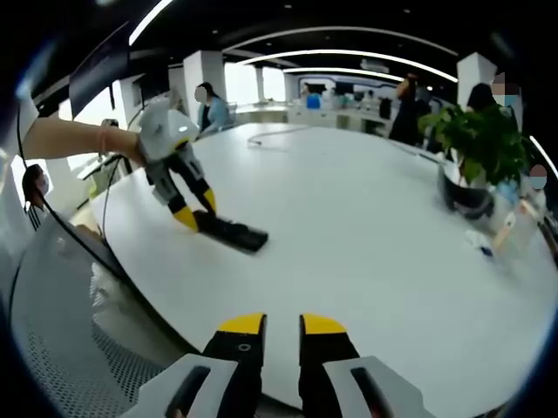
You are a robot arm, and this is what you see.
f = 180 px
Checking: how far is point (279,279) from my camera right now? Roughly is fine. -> 21 cm
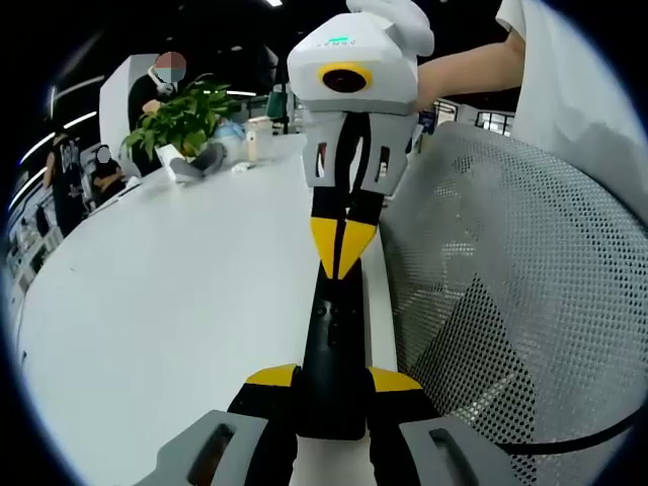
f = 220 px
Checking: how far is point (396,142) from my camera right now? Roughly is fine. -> 13 cm
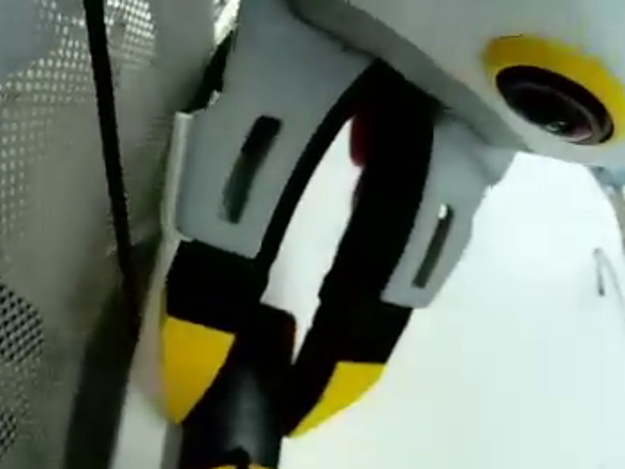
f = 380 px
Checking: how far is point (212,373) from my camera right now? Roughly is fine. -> 10 cm
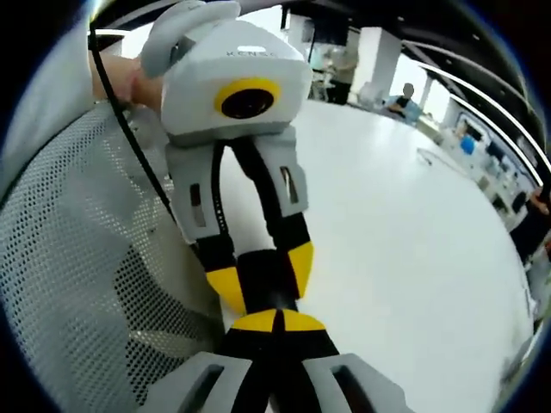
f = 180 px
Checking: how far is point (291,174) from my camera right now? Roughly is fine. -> 12 cm
